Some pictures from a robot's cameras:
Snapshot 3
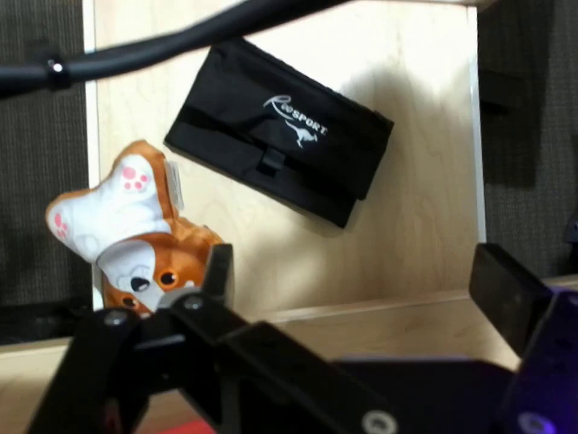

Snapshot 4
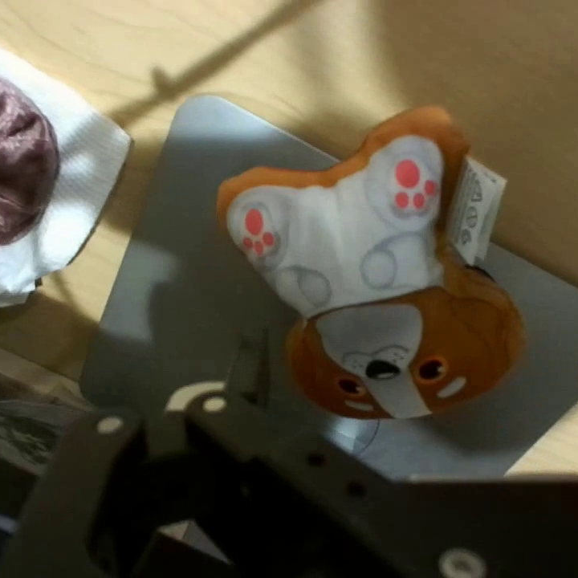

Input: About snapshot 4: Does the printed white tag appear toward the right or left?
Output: Right
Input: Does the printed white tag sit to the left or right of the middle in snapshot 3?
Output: Left
